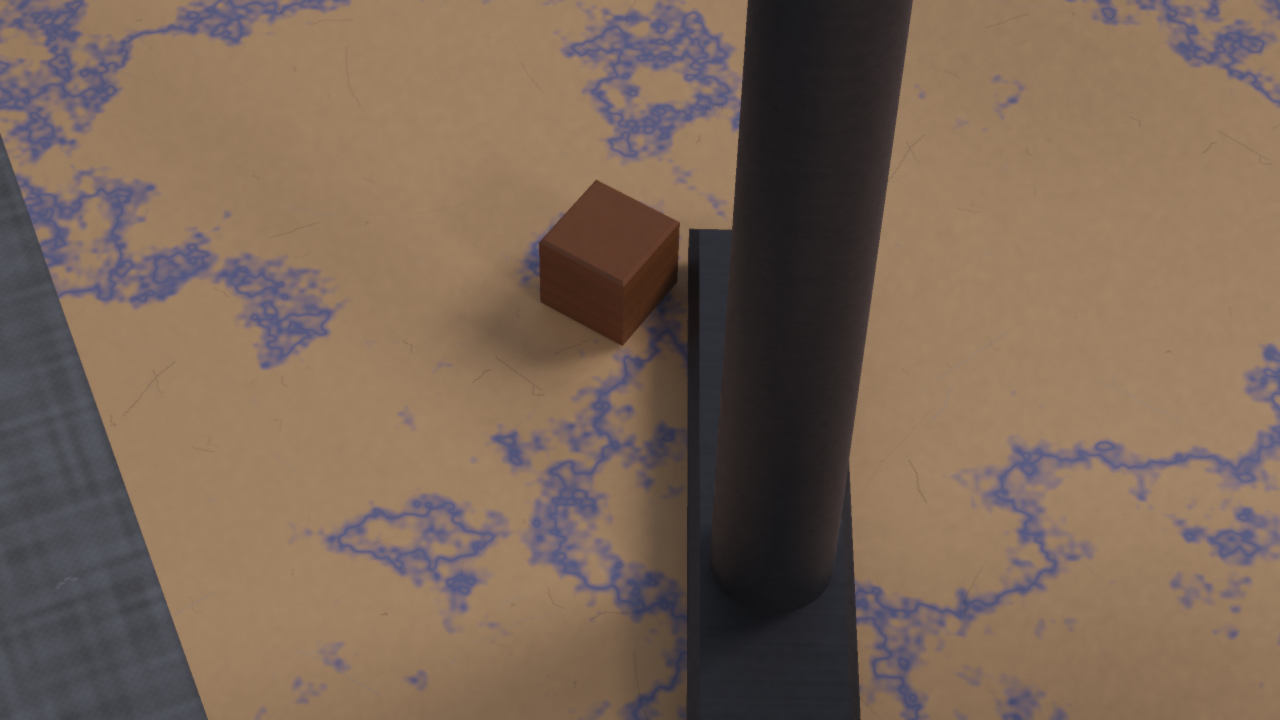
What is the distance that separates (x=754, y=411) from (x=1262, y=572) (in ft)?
0.399

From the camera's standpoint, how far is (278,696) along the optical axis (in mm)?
460

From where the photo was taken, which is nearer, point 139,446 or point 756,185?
point 756,185

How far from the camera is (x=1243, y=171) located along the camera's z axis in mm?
541

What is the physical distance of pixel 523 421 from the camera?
1.633 feet

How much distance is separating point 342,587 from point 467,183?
0.332 feet

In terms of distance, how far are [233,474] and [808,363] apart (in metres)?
0.138

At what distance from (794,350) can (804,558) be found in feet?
0.196

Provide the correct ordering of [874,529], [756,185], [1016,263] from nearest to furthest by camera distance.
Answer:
1. [756,185]
2. [874,529]
3. [1016,263]

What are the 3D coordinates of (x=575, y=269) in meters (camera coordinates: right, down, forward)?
(-0.013, -0.018, 0.499)

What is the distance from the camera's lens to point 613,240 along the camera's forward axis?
0.500 metres

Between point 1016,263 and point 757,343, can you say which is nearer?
point 757,343

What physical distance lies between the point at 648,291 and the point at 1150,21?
0.460 ft

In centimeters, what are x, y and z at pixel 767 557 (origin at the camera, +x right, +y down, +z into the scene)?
(2.2, 3.4, 44.4)

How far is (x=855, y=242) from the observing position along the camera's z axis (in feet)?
1.248

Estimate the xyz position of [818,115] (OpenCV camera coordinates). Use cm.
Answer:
(2.5, -3.4, 35.6)

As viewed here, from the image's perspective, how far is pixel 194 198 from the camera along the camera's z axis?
531 mm

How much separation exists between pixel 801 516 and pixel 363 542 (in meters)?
0.091

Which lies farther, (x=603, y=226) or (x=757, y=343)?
(x=603, y=226)

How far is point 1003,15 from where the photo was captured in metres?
0.568

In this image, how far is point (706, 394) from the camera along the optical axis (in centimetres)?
48.8

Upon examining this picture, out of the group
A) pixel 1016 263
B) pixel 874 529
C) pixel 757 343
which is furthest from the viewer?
pixel 1016 263

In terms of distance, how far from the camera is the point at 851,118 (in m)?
0.357
